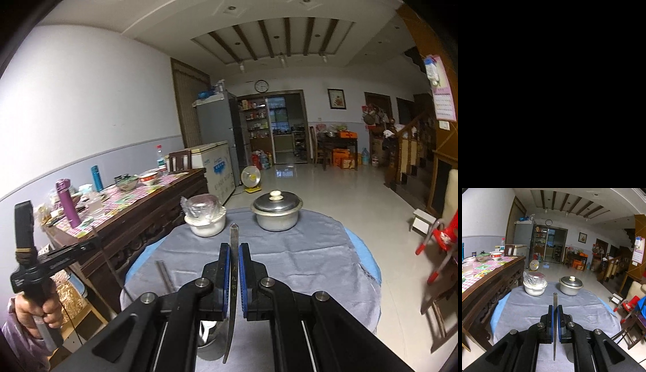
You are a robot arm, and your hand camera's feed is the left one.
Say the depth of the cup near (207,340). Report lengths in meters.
It's roughly 0.238 m from the lens.
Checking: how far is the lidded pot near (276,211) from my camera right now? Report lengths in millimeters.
Approximately 649 mm.
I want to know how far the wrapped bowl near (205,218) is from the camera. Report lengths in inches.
The camera is 27.3 in from the wrapped bowl near (205,218).
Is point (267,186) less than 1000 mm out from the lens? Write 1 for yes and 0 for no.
0
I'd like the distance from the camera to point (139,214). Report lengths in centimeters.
I'd say 66.5 cm.
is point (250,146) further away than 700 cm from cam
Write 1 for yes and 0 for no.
0
